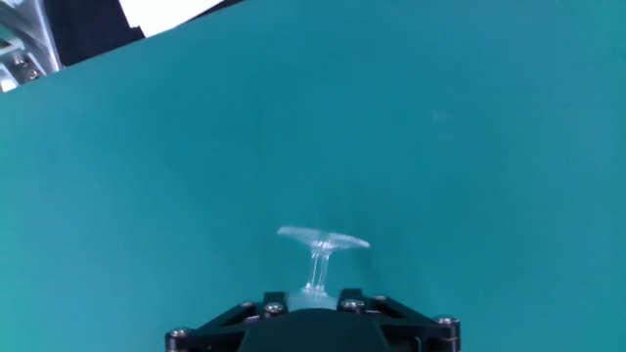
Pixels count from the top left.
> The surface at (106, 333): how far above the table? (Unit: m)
0.00 meters
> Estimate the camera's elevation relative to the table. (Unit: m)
0.36 meters
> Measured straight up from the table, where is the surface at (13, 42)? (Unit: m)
0.04 meters
